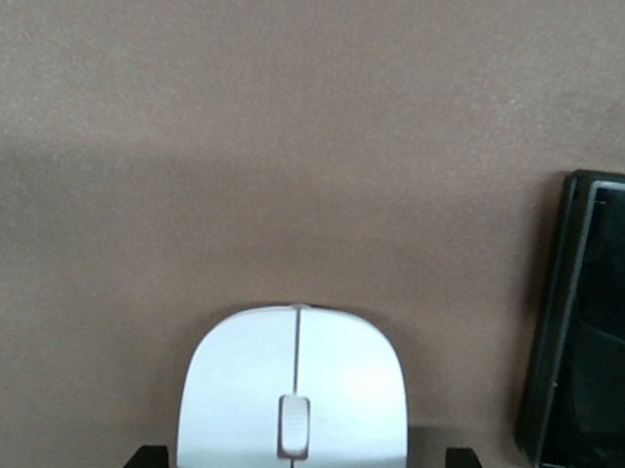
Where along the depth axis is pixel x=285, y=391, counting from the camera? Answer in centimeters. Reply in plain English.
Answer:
That's 13.4 cm.
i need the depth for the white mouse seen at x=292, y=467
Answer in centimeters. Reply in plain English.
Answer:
Estimated at 13.2 cm.
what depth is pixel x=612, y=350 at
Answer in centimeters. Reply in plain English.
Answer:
13.7 cm from the camera.
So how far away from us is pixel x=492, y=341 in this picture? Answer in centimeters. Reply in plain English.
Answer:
Its depth is about 15.0 cm.
